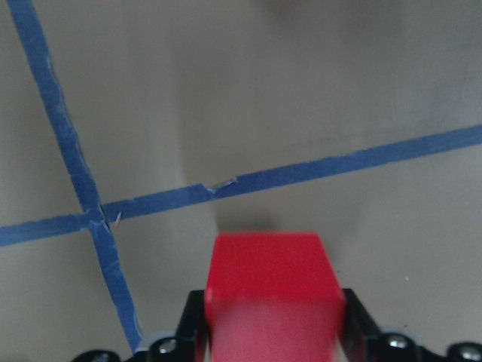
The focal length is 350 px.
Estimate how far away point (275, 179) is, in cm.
17.2
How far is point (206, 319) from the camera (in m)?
0.134
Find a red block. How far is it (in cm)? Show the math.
Location: (275, 302)
Edge pixels: (205, 297), (343, 297)
Span in pixels = 343 - 205 = 138 px
True span ≈ 5.2 cm
Depth = focal length × true span / span in pixels = 350 × 5.2 / 138 = 13.2 cm
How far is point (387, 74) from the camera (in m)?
0.161
